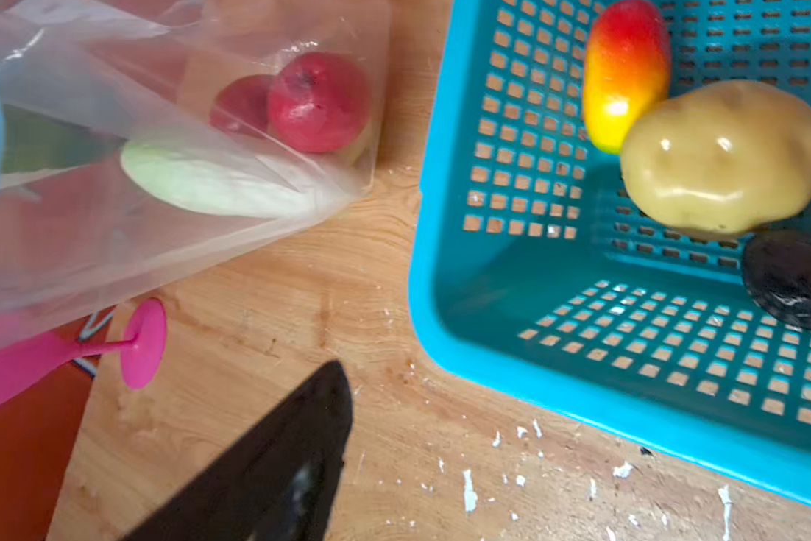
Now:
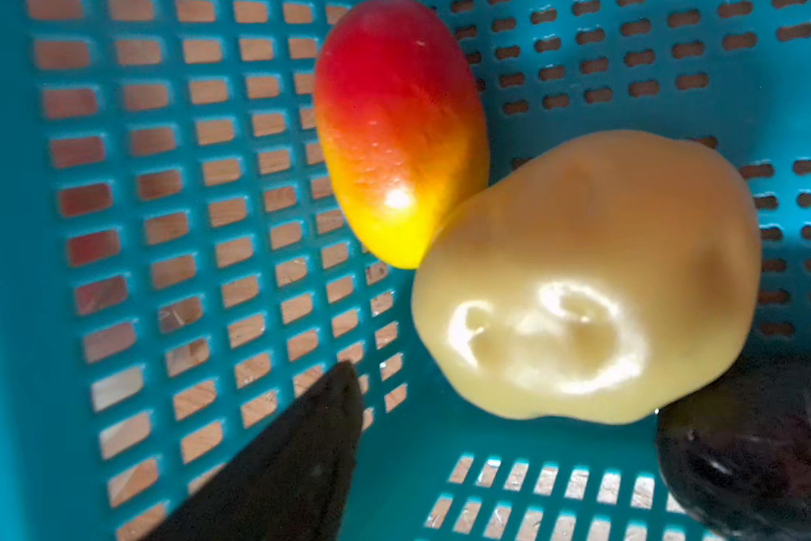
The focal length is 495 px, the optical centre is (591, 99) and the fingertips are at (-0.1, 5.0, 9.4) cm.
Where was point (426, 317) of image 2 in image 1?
[635, 145]
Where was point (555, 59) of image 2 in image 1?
[716, 57]
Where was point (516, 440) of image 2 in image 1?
[638, 278]
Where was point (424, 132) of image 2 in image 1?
[648, 62]
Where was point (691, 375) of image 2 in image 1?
[774, 208]
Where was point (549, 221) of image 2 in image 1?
[716, 104]
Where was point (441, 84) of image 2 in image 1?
[660, 44]
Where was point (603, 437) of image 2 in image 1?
[698, 283]
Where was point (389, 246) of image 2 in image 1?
[606, 130]
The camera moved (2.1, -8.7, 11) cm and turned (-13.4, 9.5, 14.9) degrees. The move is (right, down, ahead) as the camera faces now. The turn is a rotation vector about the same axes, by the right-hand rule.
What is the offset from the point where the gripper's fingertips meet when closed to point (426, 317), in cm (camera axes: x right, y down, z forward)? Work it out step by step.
In image 1: (635, 145)
Lens distortion: small
With the camera's turn undone = (635, 145) rotated by (13.4, -9.5, -14.9) degrees = (549, 27)
Parallax in y = 27 - 317 = -290 px
Pixels from centre = 27 - 99 = -72 px
Depth = (focal length · move down - pixels from centre · move ahead) / parallax = (495 · (-8.7) - (-72) · 11) / (-290) = (-4306.5 - (-792)) / (-290) = -3514.5 / (-290) = 12.1 cm
Right of the camera ≈ -4.0 cm
Down from the camera ≈ 5.0 cm
From the fingertips = (right, down, depth) - fingertips = (-4.0, 5.0, 12.1) - (-0.1, 5.0, 9.4) = (-3.9, 0.0, 2.7) cm
Would the fingertips close on that exact spot? no
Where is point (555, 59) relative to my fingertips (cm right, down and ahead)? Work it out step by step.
In image 1: (716, 57)
Lens distortion: small
With the camera's turn undone = (716, 57) rotated by (13.4, -9.5, -14.9) degrees = (606, -82)
Parallax in y = -82 - 59 = -141 px
Pixels from centre = -82 - 99 = -181 px
Depth = (focal length · move down - pixels from centre · move ahead) / parallax = (495 · (-8.7) - (-181) · 11) / (-141) = (-4306.5 - (-1991)) / (-141) = -2315.5 / (-141) = 16.4 cm
Right of the camera = (x - centre x) · depth / focal length = (555 - 591) · 16.4 / 495 = -1.2 cm
Down from the camera = (y - centre y) · depth / focal length = (59 - 99) · 16.4 / 495 = -1.3 cm
From the fingertips = (right, down, depth) - fingertips = (-1.2, -1.3, 16.4) - (-0.1, 5.0, 9.4) = (-1.1, -6.3, 7.0) cm
Would the fingertips close on that exact spot? no
